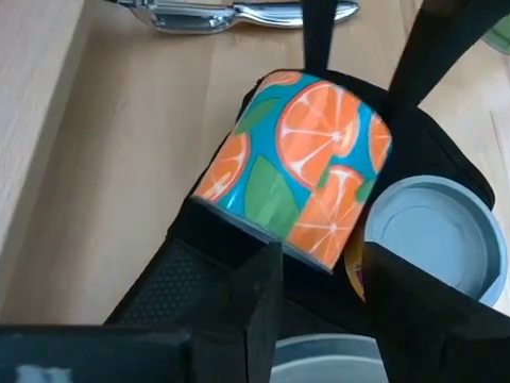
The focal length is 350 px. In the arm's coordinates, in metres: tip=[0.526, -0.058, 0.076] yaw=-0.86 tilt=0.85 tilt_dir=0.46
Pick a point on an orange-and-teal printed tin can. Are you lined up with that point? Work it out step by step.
Orange-and-teal printed tin can: at (289, 179)
Spot straight below the gripper: (313, 261)
Gap right in the picture ~ -0.012 m
Gap up in the picture ~ 0.024 m
Picture right, in the arm's axes = (cos(yaw), sin(yaw)) = (cos(-0.86), sin(-0.86)) = (0.652, -0.758)
Picture up, in the arm's axes = (-sin(yaw), cos(yaw)) = (0.758, 0.652)
Move = gap right * picture right + gap up * picture up = -0.012 * (0.652, -0.758) + 0.024 * (0.758, 0.652) = (0.010, 0.025) m
New position = tip + move = (0.526, -0.058) + (0.010, 0.025) = (0.536, -0.033) m
Distance to move = sqrt(0.010**2 + 0.025**2) = 0.027 m
Lined up (within 0.02 m)? 0.027 >= 0.02, so no
